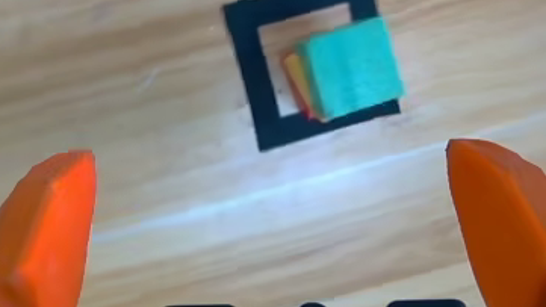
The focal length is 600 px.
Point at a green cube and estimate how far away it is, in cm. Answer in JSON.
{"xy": [350, 61], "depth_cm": 30.8}
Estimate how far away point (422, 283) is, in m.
0.431
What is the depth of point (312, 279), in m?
0.427
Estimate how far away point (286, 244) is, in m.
0.422
